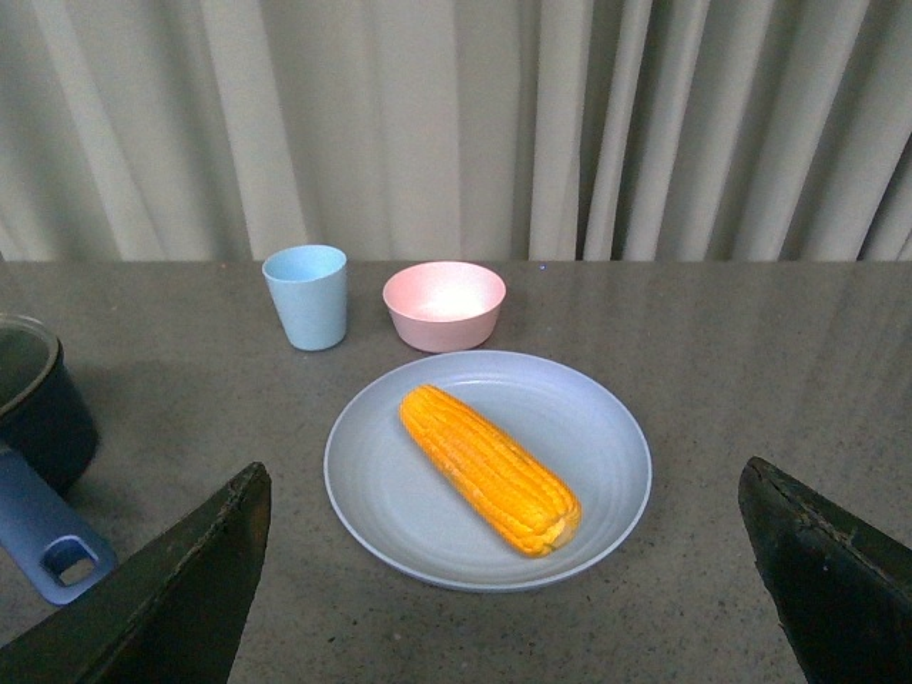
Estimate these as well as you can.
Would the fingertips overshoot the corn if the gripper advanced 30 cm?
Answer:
yes
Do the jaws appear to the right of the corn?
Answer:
no
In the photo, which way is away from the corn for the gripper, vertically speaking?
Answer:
up
